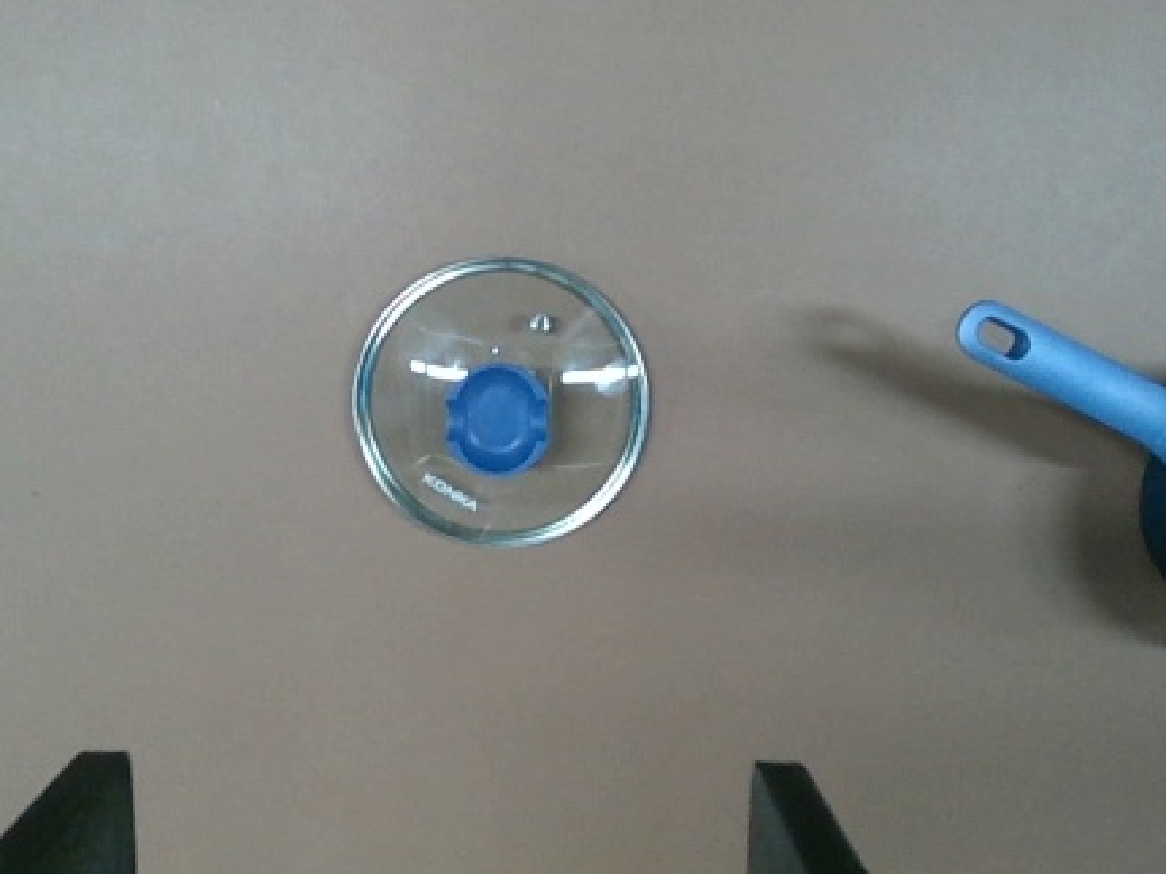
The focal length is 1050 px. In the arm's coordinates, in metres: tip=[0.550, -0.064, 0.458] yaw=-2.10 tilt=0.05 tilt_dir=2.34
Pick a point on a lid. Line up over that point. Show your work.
Lid: pixel (504, 393)
Spot straight below the gripper: (500, 439)
Gap right in the picture ≈ 0.003 m
Gap up in the picture ≈ 0.025 m
Picture right, in the arm's axes = (cos(yaw), sin(yaw)) = (cos(-2.10), sin(-2.10)) = (-0.505, -0.863)
Picture up, in the arm's axes = (-sin(yaw), cos(yaw)) = (0.863, -0.505)
Move = gap right · picture right + gap up · picture up = 0.003 · (-0.505, -0.863) + 0.025 · (0.863, -0.505) = (0.020, -0.015) m
Target = tip + move = (0.550, -0.064) + (0.020, -0.015) = (0.570, -0.079) m
Distance to move = √(0.020² + (-0.015)²) = 0.025 m
Lined up to begin with (within 0.02 m)? 0.025 ≥ 0.02, so no
